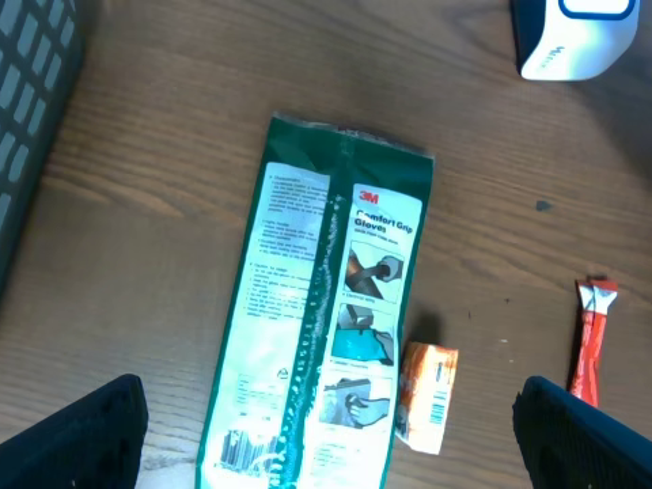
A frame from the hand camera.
The lateral offset of the small orange box located at (428, 371) from the gripper fingertips is 7.4 cm to the right.
To center the green glove package located at (299, 427) on the tool axis, the gripper moves 2.0 cm to the left and 18.0 cm down.
Relative to the camera, the green glove package located at (299, 427) sits at a depth of 31.0 cm.
